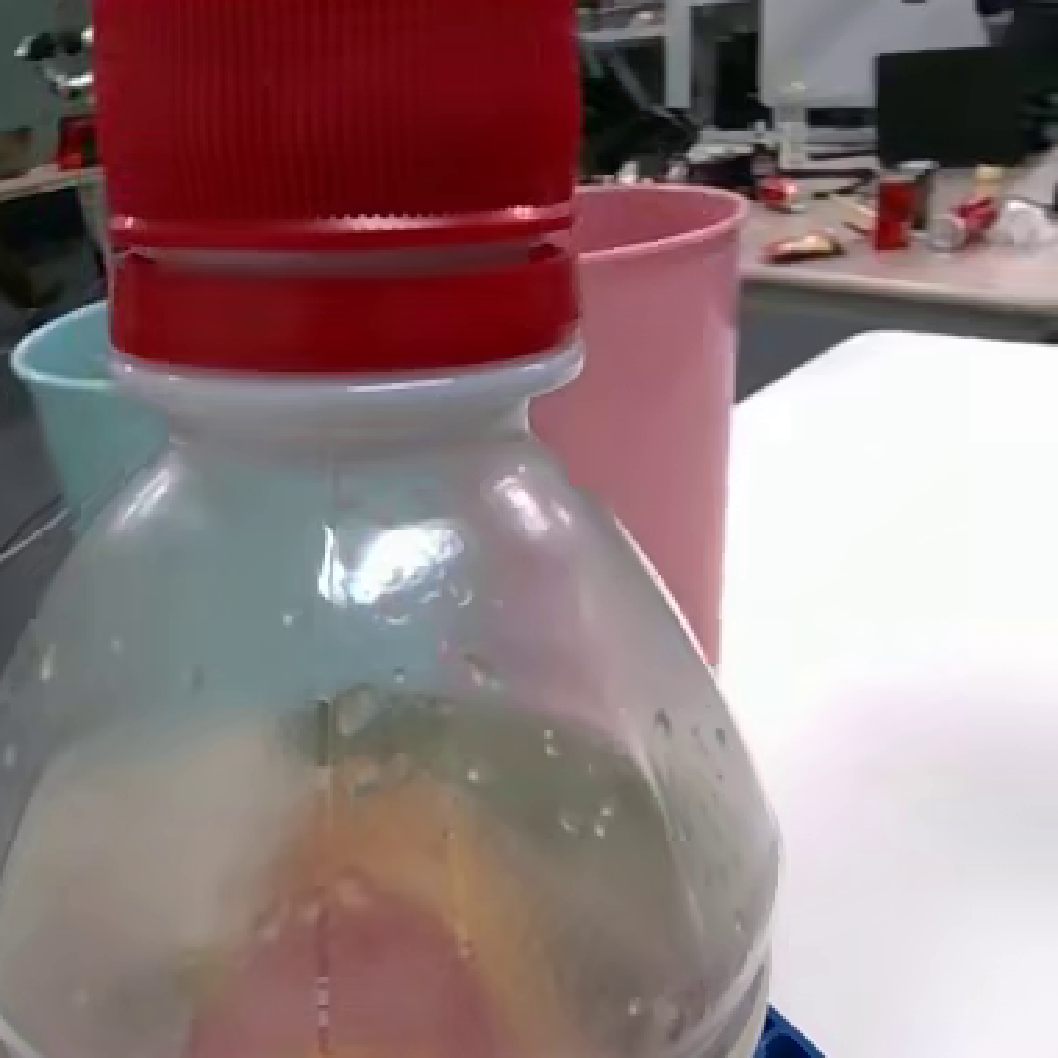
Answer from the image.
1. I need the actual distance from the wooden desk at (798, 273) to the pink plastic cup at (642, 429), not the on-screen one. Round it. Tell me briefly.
Just about 131 cm.
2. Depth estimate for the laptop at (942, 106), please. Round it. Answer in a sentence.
The depth is 208 cm.
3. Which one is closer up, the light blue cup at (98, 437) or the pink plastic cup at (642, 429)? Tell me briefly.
Looks like the light blue cup.
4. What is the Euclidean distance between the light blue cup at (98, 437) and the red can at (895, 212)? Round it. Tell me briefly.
Straight line: 159 cm.
